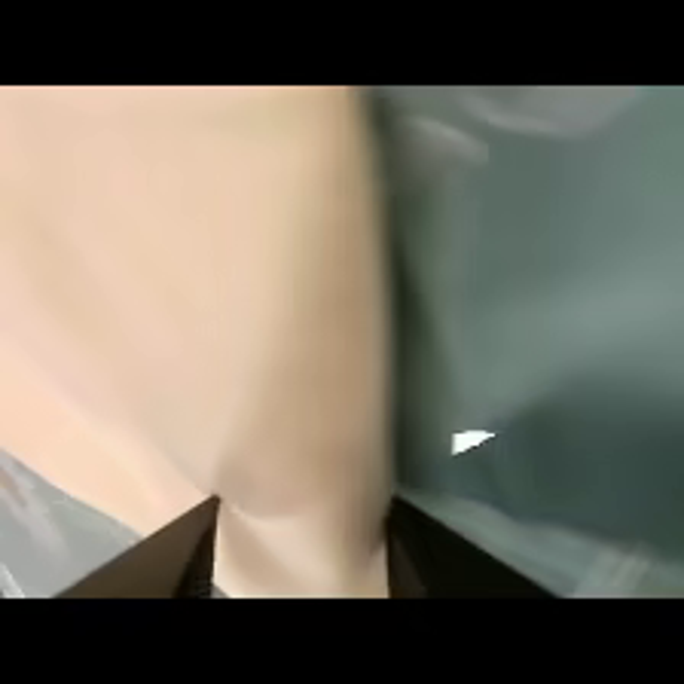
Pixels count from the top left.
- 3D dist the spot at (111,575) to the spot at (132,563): 0.007 meters
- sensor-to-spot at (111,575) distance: 0.138 meters
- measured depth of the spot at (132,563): 0.144 meters
